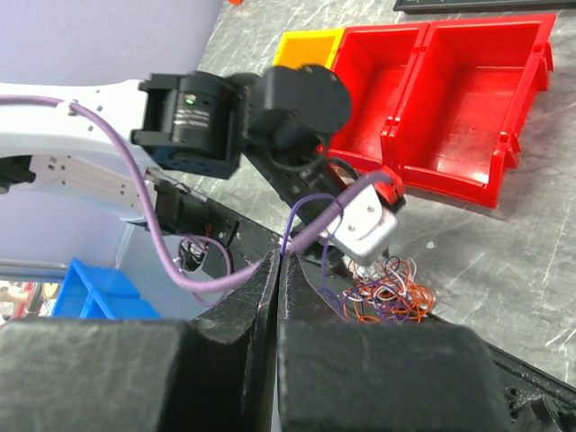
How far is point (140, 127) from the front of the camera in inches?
10.85

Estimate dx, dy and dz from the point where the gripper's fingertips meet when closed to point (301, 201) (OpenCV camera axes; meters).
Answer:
(0.010, -0.030, 0.153)

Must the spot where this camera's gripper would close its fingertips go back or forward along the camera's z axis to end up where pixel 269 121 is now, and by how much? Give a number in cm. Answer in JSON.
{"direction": "forward", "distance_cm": 11.1}

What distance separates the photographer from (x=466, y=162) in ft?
1.358

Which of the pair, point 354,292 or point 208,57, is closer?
point 354,292

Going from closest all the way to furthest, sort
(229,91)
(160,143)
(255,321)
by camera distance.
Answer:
(255,321)
(160,143)
(229,91)

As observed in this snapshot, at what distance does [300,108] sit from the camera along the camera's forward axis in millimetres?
249

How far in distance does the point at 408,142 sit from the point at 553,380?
0.907 feet

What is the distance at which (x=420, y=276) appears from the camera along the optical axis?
16.60 inches

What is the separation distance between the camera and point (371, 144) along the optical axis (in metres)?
0.502

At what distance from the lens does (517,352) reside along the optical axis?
34.7 centimetres

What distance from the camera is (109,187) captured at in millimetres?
489

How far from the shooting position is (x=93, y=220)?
2.753 ft

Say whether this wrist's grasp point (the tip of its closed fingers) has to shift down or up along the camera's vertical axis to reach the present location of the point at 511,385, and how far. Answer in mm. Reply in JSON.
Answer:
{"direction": "down", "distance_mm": 147}

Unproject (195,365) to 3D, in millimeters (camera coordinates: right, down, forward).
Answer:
(-11, 16, 38)

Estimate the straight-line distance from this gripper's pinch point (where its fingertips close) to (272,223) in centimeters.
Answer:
44.3

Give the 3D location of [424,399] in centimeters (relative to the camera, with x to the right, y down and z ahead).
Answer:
(1.1, 1.5, 2.9)

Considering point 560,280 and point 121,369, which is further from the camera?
point 560,280

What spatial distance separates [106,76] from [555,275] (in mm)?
860

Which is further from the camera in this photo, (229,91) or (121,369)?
(229,91)

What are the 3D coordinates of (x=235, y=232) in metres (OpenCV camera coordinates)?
(-0.107, 0.033, 0.638)

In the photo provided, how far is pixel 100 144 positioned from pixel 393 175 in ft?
0.825

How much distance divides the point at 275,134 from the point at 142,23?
696 mm

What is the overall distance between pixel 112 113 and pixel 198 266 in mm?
438

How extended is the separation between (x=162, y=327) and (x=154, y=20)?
931mm

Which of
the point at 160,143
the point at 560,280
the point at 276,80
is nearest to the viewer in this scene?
the point at 276,80

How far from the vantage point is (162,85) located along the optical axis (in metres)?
0.281
